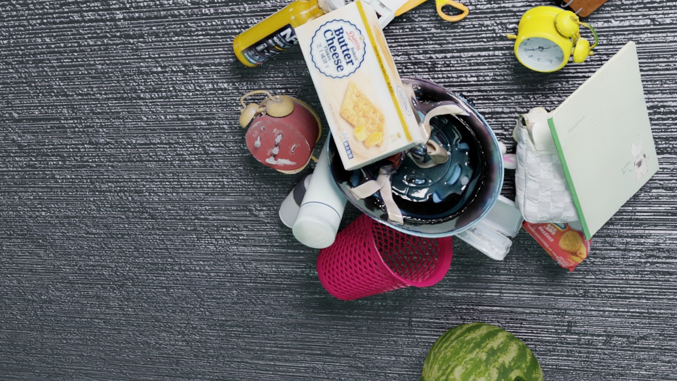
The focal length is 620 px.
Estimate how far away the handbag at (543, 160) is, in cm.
96.0
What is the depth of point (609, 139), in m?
0.909
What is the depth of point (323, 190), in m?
0.959
